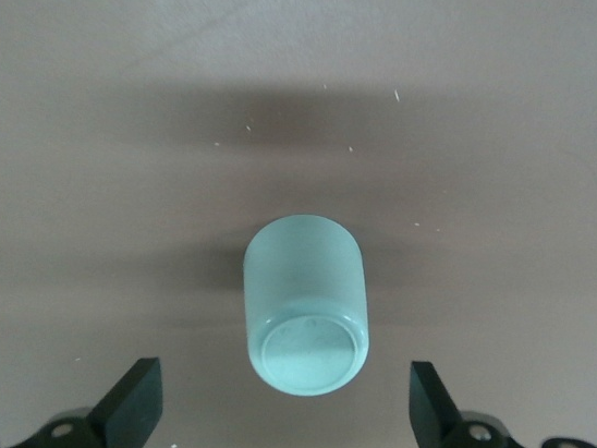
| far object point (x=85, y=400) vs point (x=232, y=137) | point (x=85, y=400) |
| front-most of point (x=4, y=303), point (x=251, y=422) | point (x=4, y=303) |
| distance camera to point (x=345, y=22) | 9 inches |
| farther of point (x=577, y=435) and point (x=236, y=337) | point (x=577, y=435) |
